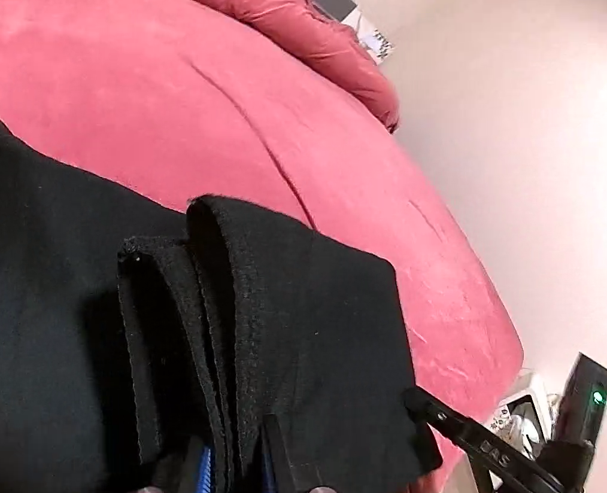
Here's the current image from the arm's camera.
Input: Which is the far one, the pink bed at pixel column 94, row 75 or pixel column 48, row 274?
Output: The pink bed at pixel column 94, row 75
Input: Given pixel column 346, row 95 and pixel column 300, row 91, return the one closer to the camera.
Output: Pixel column 300, row 91
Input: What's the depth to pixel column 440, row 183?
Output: Approximately 204.5 cm
